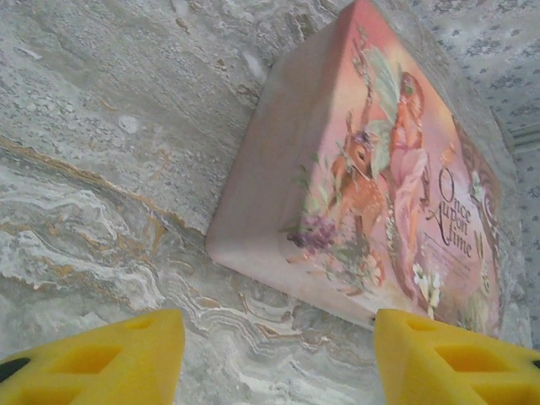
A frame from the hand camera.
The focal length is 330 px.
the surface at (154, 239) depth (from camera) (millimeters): 187
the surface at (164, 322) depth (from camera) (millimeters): 80
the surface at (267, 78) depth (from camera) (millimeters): 262
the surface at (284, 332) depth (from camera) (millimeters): 237
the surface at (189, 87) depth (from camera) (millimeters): 216
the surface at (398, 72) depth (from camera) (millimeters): 222
